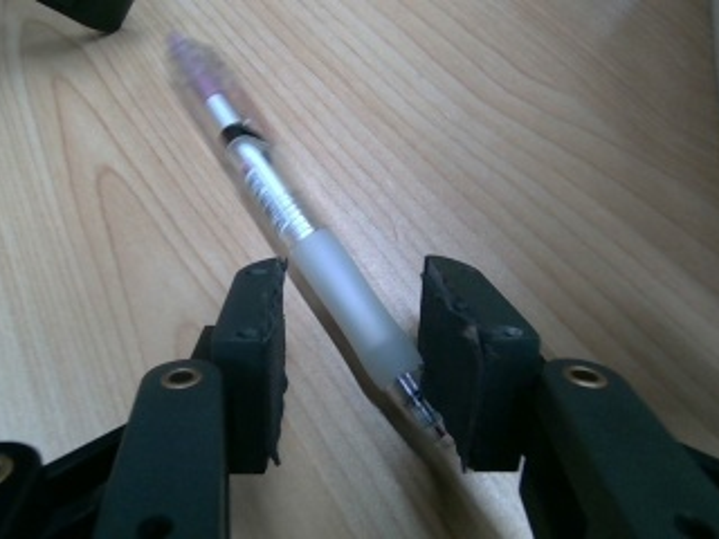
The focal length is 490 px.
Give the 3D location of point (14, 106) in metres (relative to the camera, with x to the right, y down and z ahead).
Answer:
(-0.114, -0.054, 0.150)

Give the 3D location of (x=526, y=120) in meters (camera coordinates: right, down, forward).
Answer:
(0.049, -0.044, 0.149)

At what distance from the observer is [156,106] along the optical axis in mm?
151

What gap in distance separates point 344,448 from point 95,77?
145 millimetres

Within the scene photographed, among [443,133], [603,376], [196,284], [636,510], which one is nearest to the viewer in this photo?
[636,510]

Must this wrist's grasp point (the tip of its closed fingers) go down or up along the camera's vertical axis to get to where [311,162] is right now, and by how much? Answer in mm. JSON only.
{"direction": "up", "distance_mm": 37}

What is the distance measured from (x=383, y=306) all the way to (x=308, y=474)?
0.131ft

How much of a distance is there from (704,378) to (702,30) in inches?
4.84

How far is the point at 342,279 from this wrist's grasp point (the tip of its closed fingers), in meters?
0.005

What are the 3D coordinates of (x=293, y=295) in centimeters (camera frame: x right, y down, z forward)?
(-1.6, 0.6, 11.8)

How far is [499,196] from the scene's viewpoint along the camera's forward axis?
134mm

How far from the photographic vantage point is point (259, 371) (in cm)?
7.0

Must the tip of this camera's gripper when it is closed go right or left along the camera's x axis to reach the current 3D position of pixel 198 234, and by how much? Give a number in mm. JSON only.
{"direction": "left", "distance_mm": 41}

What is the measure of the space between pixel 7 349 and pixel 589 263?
0.143 m

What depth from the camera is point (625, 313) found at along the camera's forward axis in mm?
118

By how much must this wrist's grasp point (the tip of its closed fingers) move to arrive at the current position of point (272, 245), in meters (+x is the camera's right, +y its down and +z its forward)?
(-0.021, -0.013, 0.013)

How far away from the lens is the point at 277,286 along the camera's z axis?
8.5cm

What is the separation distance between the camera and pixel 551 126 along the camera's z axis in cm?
14.7

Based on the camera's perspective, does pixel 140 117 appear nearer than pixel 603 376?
No

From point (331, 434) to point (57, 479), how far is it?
0.056 metres

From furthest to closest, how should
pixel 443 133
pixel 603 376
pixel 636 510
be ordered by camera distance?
pixel 443 133 > pixel 603 376 > pixel 636 510

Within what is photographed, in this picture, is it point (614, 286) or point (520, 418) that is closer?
point (520, 418)

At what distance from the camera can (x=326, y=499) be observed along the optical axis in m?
0.096

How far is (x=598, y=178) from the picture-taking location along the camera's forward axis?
5.44 inches

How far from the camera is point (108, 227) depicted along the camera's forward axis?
0.418ft

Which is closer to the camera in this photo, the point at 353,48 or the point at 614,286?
the point at 614,286

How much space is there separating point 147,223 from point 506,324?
98 millimetres
